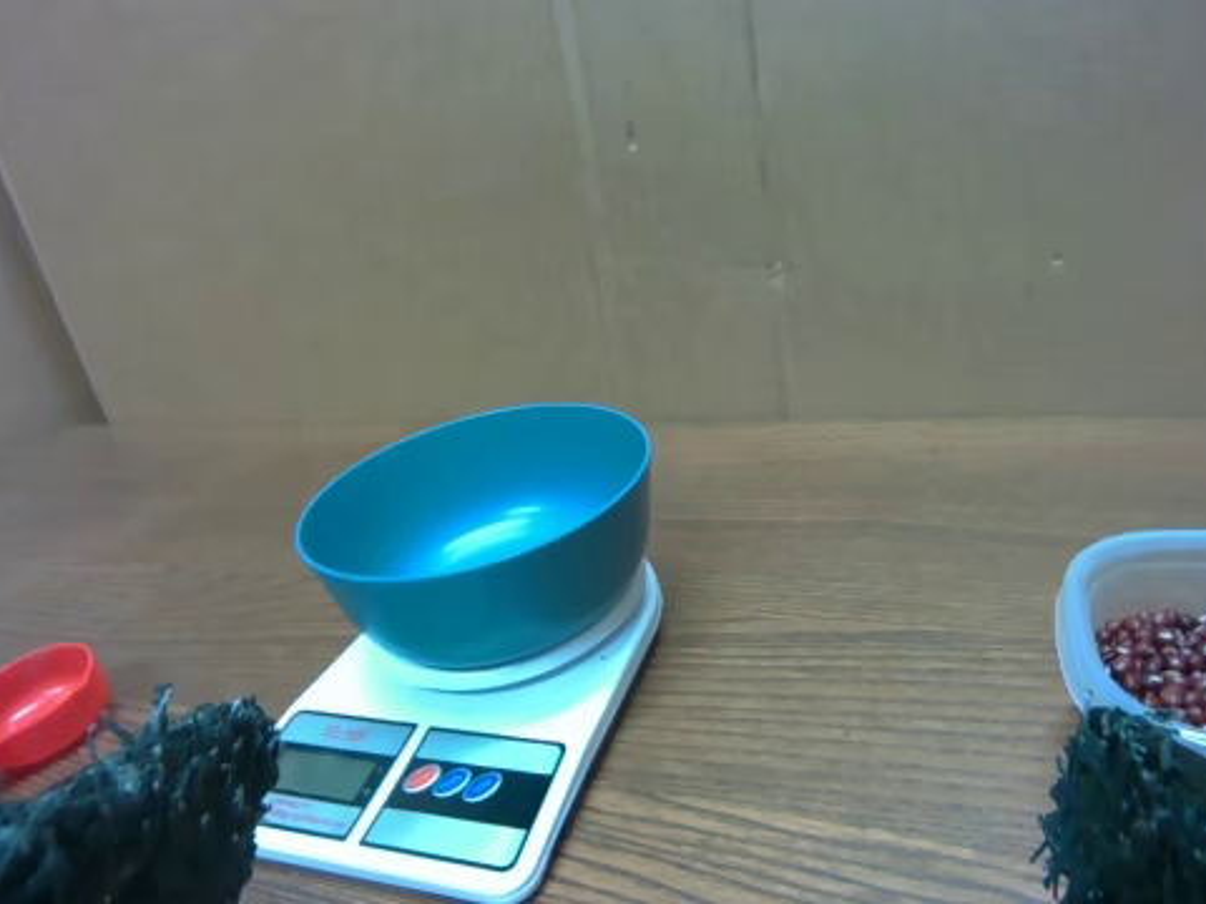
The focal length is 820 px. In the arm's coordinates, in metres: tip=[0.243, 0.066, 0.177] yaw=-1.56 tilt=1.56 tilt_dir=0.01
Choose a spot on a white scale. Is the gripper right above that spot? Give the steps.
White scale: at (438, 757)
Where the gripper would land: below the picture
Offset right in the picture ~ -0.126 m
Offset up in the picture ~ 0.181 m
Picture right, in the arm's axes = (cos(yaw), sin(yaw)) = (cos(-1.56), sin(-1.56)) = (0.011, -1.000)
Picture up, in the arm's axes = (-sin(yaw), cos(yaw)) = (1.000, 0.011)
Move = offset right * picture right + offset up * picture up = -0.126 * (0.011, -1.000) + 0.181 * (1.000, 0.011) = (0.180, 0.128) m
Target = tip + move = (0.243, 0.066) + (0.180, 0.128) = (0.423, 0.194) m
Distance to move = sqrt(0.180**2 + 0.128**2) = 0.221 m
Lined up (within 0.02 m)? 0.221 >= 0.02, so no
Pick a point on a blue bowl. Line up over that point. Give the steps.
Blue bowl: at (471, 538)
Where the gripper would land: below the picture
Offset right in the picture ~ -0.139 m
Offset up in the picture ~ 0.321 m
Picture right, in the arm's axes = (cos(yaw), sin(yaw)) = (cos(-1.56), sin(-1.56)) = (0.011, -1.000)
Picture up, in the arm's axes = (-sin(yaw), cos(yaw)) = (1.000, 0.011)
Move = offset right * picture right + offset up * picture up = -0.139 * (0.011, -1.000) + 0.321 * (1.000, 0.011) = (0.319, 0.143) m
Target = tip + move = (0.243, 0.066) + (0.319, 0.143) = (0.562, 0.209) m
Distance to move = sqrt(0.319**2 + 0.143**2) = 0.350 m
Lined up already (within 0.02 m)? 0.350 >= 0.02, so no
